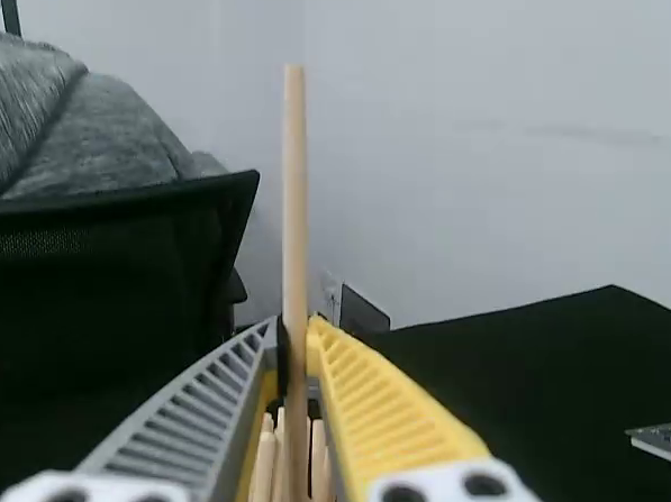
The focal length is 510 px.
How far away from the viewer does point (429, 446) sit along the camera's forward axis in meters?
0.08

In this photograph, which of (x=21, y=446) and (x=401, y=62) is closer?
(x=21, y=446)

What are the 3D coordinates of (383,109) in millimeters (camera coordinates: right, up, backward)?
(118, 346, -1244)

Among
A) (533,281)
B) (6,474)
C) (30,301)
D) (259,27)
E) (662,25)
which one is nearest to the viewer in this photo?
(6,474)

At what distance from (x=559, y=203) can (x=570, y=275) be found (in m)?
0.12

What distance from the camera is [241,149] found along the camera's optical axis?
166.6 centimetres

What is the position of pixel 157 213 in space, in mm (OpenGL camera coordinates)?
(-201, 42, -570)

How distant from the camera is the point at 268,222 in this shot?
1793 millimetres

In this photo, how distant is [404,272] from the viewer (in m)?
1.29

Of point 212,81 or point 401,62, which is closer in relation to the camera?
point 401,62

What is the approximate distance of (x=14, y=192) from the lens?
0.51 metres

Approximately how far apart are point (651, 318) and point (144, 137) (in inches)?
25.96

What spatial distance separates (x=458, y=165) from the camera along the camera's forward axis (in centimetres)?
104.9

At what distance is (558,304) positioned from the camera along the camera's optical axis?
0.65 metres

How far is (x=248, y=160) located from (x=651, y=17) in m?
1.23

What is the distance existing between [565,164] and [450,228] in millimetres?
313

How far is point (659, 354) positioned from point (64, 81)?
2.320 feet

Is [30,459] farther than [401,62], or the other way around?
[401,62]

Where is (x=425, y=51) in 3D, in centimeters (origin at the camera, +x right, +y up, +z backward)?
(19.0, 42.4, -108.2)

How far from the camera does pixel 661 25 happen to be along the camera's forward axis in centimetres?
66.9

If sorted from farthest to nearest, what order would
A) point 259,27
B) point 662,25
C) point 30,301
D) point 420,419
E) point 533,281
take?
point 259,27, point 533,281, point 662,25, point 30,301, point 420,419

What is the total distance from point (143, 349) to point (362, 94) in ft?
3.05

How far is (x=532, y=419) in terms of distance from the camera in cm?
45.2
